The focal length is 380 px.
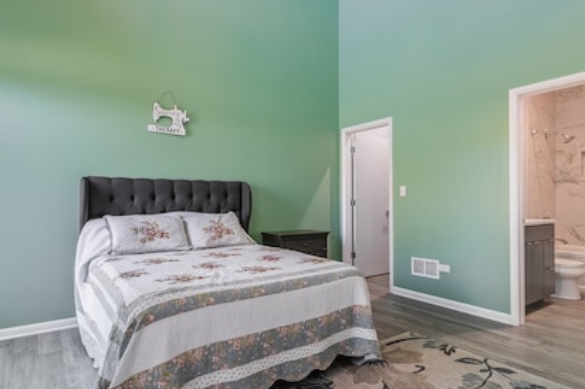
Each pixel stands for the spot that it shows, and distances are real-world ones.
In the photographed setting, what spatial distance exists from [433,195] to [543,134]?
240 cm

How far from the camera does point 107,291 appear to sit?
84.8 inches

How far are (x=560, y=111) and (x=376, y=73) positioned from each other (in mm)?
2871

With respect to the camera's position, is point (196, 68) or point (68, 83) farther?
point (196, 68)

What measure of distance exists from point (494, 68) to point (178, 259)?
3211 mm

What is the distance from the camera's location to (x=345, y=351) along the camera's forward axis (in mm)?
2437

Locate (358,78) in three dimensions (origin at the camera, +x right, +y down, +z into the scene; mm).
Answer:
(849, -1491, 4835)

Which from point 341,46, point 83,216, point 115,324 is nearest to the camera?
point 115,324

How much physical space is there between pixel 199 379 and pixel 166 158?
242 cm

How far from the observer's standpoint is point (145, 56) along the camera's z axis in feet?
11.9

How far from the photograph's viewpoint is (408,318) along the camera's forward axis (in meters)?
3.46

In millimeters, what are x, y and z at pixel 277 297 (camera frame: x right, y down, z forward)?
(-84, 576, 2114)

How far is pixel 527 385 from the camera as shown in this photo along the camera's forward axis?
2.21m

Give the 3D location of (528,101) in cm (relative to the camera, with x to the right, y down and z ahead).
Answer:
(299, -118, 473)

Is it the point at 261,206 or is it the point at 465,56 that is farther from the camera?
the point at 261,206

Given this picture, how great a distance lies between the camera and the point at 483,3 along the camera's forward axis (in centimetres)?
351

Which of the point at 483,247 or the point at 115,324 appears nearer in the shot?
the point at 115,324

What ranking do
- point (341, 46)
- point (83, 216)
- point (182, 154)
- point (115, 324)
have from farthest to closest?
1. point (341, 46)
2. point (182, 154)
3. point (83, 216)
4. point (115, 324)

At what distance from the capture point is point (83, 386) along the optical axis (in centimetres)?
226

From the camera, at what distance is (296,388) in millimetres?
2214

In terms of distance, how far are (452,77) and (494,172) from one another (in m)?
1.06

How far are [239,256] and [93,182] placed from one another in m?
1.51

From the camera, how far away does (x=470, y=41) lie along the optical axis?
361 cm
